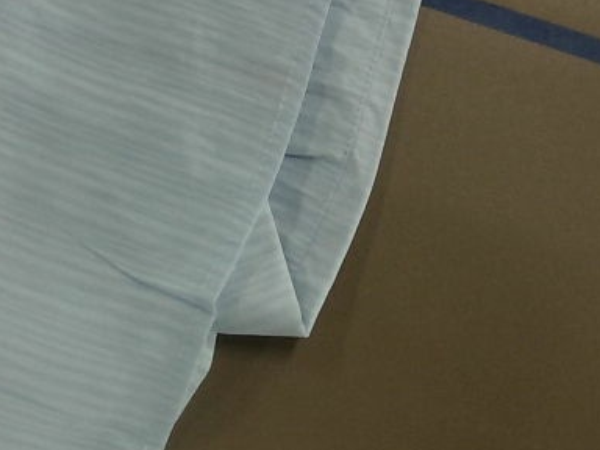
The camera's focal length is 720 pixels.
What depth would a depth sensor at the camera report for the spot at (367, 413)? I need it in centimeters. Round it. Tell me briefly. -> Approximately 27cm.
How far back from the lens is the spot at (363, 167)? I need it in centimeters. Round it. Tell me briefly. -> Around 27cm.
The spot at (10, 82) closer than 14cm to the lens? -> Nope
Depth of the spot at (60, 19) from the viewer? I need it in centimeters. Round it. Tell me briefly. -> Looks like 28cm.
Estimate the distance between the camera and the spot at (457, 419). I need it in centimeters. Round it. Tell me briefly. -> 27cm from the camera.
What depth does the camera see the spot at (580, 247) at? I need it in centimeters. Round it. Tell me briefly. -> Its depth is about 28cm.
What's the distance from my viewpoint to the spot at (533, 83)? I need it in centimeters. Round it. Tell me briefly. -> Maybe 28cm.
